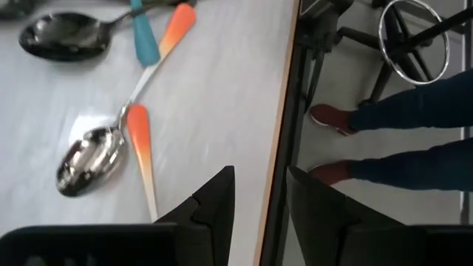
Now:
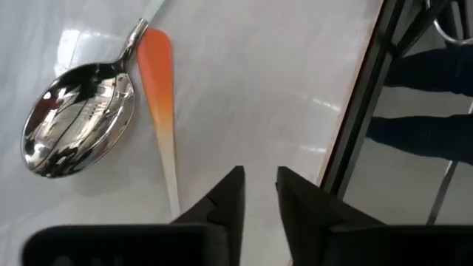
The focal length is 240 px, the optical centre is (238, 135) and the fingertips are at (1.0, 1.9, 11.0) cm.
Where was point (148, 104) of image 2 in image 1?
[134, 149]
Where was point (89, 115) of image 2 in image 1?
[98, 155]
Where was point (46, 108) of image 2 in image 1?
[75, 151]
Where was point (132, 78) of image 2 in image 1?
[123, 134]
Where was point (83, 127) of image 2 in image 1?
[94, 161]
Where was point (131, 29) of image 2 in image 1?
[122, 106]
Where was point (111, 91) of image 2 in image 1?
[110, 142]
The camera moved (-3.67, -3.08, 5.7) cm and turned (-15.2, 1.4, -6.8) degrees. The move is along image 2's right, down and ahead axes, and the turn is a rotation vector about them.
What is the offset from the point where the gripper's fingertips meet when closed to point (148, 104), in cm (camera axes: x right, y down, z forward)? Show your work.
In image 1: (134, 149)
Lens distortion: small
Without the rotation = (134, 149) rotated by (15.2, -1.4, 6.8) degrees = (127, 71)
Disparity in y = 71 − 104 = -33 px
Pixels from centre = 71 − 135 = -64 px
Depth = (focal length × move down − pixels from centre × move ahead) / disparity = (240 × (-3.08) − (-64) × 5.7) / (-33) = (-739.2 − (-364.8)) / (-33) = -374.4 / (-33) = 11.3 cm
Right of the camera = (x − centre x) × depth / focal length = (148 − 238) × 11.3 / 240 = -4.2 cm
Down from the camera = (y − centre y) × depth / focal length = (104 − 135) × 11.3 / 240 = -1.5 cm
From the fingertips = (right, down, depth) − fingertips = (-4.2, -1.5, 11.3) − (1.0, 1.9, 11.0) = (-5.2, -3.4, 0.3) cm
Would closing now pinch that exact spot? no
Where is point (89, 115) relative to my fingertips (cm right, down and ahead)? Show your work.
In image 1: (98, 155)
Lens distortion: small
Without the rotation = (98, 155) rotated by (15.2, -1.4, 6.8) degrees = (89, 73)
Disparity in y = 73 − 115 = -42 px
Pixels from centre = 73 − 135 = -62 px
Depth = (focal length × move down − pixels from centre × move ahead) / disparity = (240 × (-3.08) − (-62) × 5.7) / (-42) = (-739.2 − (-353.4)) / (-42) = -385.8 / (-42) = 9.2 cm
Right of the camera = (x − centre x) × depth / focal length = (89 − 238) × 9.2 / 240 = -5.7 cm
Down from the camera = (y − centre y) × depth / focal length = (115 − 135) × 9.2 / 240 = -0.8 cm
From the fingertips = (right, down, depth) − fingertips = (-5.7, -0.8, 9.2) − (1.0, 1.9, 11.0) = (-6.7, -2.7, -1.8) cm
Would closing now pinch that exact spot? no
